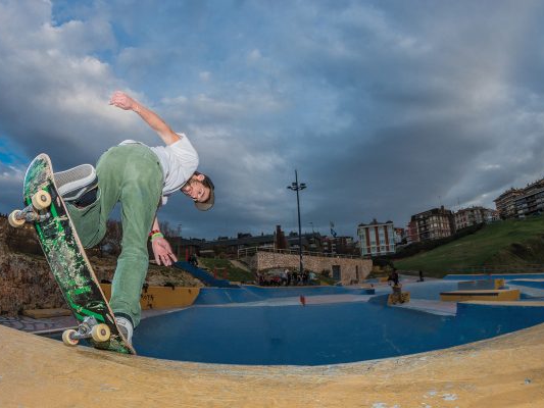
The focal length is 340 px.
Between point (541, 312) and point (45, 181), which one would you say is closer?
point (45, 181)

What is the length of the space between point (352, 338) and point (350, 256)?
167ft

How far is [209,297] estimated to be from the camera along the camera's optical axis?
17170 millimetres

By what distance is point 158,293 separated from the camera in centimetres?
1363

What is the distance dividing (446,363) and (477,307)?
666 centimetres

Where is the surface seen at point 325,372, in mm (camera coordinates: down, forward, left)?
(836, 1693, -261)

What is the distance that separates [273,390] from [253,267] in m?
37.4

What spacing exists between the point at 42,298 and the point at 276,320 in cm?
691

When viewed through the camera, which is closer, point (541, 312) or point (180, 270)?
point (541, 312)

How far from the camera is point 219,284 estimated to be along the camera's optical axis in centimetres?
2325

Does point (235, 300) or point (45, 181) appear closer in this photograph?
point (45, 181)

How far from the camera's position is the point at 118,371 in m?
1.40

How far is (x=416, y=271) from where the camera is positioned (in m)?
51.1

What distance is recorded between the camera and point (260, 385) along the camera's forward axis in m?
1.41

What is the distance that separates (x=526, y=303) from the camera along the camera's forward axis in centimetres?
645

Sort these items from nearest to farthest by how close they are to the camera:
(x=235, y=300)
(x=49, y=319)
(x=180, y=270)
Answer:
(x=49, y=319)
(x=235, y=300)
(x=180, y=270)

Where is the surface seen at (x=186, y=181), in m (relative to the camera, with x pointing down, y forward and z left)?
(-0.18, 2.71, 0.69)

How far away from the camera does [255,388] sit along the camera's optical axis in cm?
136

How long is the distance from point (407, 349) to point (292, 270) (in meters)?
35.7

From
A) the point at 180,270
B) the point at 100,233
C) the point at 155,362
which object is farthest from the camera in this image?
the point at 180,270

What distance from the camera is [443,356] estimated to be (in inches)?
71.5

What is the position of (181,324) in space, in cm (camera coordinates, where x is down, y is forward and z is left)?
(321, 891, 241)

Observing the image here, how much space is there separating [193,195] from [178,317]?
838cm
